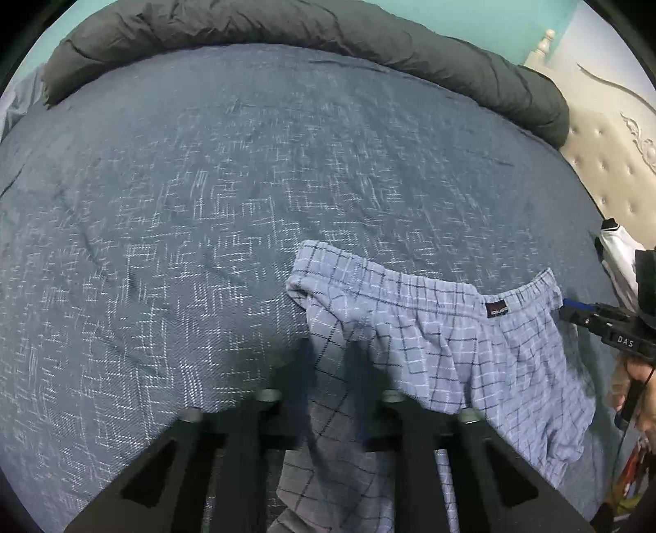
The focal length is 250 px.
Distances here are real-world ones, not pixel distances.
Find the distance between the spot at (157,431) and the spot at (139,196).
Answer: 16 centimeters
What's the camera's distance to the spot at (173,378)?
Answer: 11 centimeters
Tell me the distance from the viewpoint to the spot at (356,95).
Answer: 31 centimeters
Let me know the depth of the spot at (345,322).
Answer: 14 centimeters
The spot at (157,431) or the spot at (139,196), farther from camera?
Answer: the spot at (139,196)
How far does the camera sit from the spot at (446,183)?
Answer: 25 centimeters
